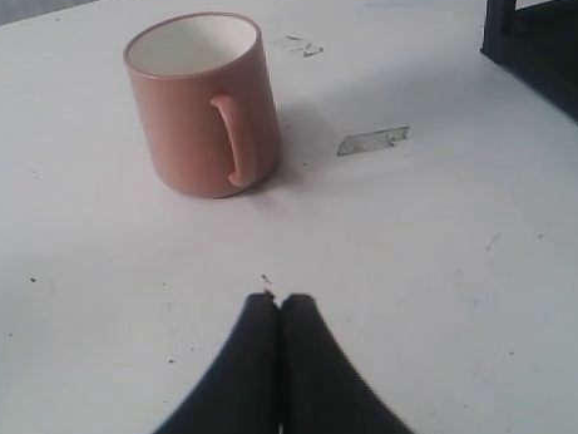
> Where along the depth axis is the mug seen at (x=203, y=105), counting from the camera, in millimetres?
About 330 millimetres
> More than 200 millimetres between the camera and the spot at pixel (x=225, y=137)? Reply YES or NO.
YES
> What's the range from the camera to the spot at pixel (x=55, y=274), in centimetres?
About 34.4 centimetres
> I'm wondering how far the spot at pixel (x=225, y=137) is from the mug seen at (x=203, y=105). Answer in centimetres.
About 2.3 centimetres
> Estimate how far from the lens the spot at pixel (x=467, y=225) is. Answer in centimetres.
About 34.2 centimetres
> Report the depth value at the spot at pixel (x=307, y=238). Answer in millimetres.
About 345 millimetres
